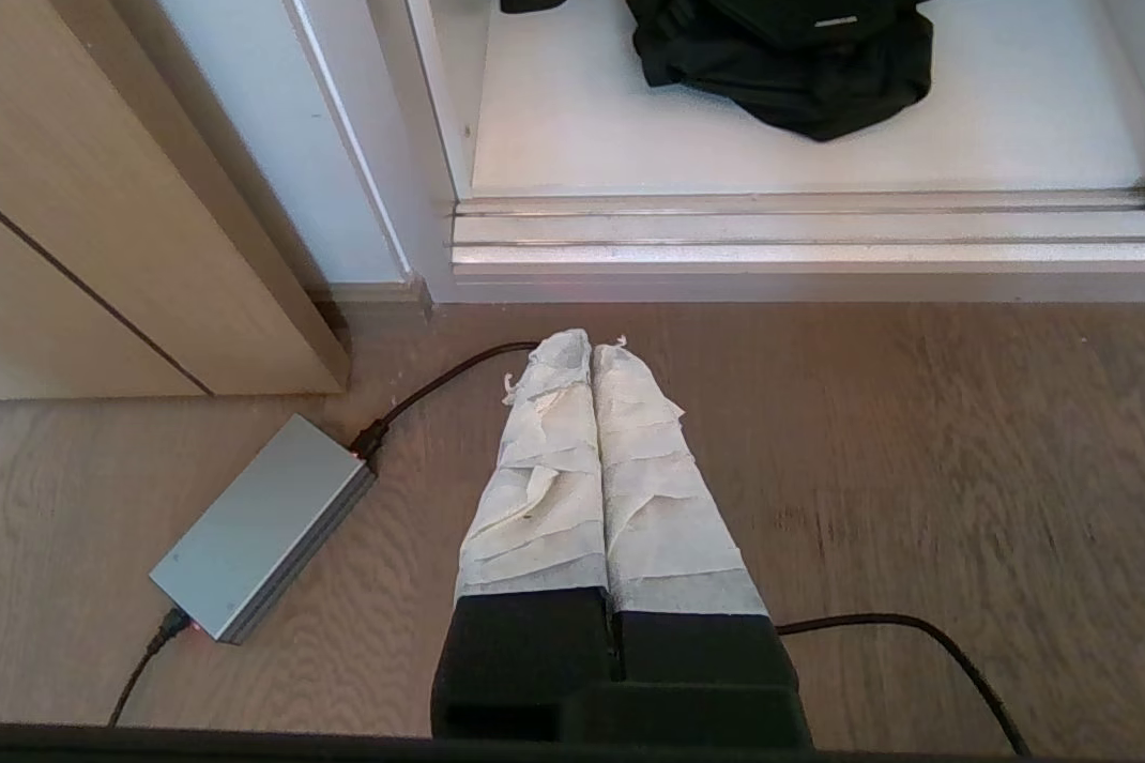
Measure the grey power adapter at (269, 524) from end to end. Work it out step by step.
Physical span ≈ 20.5 cm
Edge pixels: (188, 615), (340, 447)
Span in pixels = √((340 − 188)² + (615 − 447)²) = 227 px
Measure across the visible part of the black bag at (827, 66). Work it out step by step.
Physical span ≈ 32.2 cm
Edge pixels: (643, 66), (930, 66)
Span in pixels = 930 − 643 = 287 px
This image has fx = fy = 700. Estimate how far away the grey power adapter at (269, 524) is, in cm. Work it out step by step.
Depth = focal length × physical span ÷ span in pixels = 700 × 20.5 ÷ 227 = 63.2 cm
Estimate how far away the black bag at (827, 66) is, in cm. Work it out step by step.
Depth = focal length × physical span ÷ span in pixels = 700 × 32.2 ÷ 287 = 78.5 cm
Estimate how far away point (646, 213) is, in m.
0.766
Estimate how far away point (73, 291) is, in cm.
56.8
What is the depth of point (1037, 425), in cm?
70.2
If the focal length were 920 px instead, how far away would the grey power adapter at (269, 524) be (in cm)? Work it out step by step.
Depth = focal length × physical span ÷ span in pixels = 920 × 20.5 ÷ 227 = 83.1 cm
